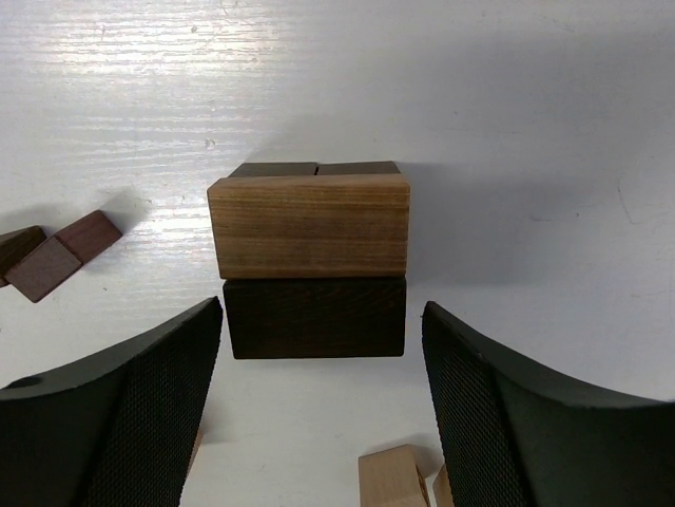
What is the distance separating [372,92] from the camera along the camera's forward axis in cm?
14.9

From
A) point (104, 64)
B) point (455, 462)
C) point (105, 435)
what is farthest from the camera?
point (104, 64)

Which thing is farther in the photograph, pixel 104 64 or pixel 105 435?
pixel 104 64

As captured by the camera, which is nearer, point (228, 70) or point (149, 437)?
point (149, 437)

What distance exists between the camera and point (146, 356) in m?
0.092

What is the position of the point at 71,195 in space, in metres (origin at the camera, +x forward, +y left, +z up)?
(0.167, 0.108, 0.025)

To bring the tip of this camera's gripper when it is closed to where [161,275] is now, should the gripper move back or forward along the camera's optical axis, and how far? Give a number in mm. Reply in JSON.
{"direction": "forward", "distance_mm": 31}

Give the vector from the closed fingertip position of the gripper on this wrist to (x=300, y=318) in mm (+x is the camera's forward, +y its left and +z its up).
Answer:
(-12, 6, -3)

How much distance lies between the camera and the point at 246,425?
21.4 centimetres

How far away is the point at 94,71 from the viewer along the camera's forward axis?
14.8 centimetres

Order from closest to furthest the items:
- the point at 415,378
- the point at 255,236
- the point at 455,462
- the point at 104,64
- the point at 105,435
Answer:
the point at 105,435 < the point at 455,462 < the point at 255,236 < the point at 104,64 < the point at 415,378

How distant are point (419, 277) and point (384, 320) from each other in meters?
0.048

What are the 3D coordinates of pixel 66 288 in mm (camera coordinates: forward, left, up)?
(184, 121, -15)

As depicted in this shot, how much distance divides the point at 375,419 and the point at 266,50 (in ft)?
0.576

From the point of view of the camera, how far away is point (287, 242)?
0.125m

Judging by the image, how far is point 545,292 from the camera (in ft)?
0.591

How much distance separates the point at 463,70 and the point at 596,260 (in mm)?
98

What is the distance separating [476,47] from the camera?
0.469 feet

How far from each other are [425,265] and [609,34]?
0.342ft

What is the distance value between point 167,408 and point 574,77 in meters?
0.169

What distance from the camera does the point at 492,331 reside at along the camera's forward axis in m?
0.188

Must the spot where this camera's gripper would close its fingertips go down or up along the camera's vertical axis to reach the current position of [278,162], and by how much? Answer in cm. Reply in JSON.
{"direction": "up", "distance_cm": 5.4}

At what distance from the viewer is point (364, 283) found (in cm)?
13.2

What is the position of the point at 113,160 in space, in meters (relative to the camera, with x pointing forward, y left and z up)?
(0.161, 0.087, 0.038)

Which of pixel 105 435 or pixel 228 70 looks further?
pixel 228 70

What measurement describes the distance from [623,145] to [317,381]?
164 mm

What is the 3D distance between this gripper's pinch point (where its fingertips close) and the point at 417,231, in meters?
0.052
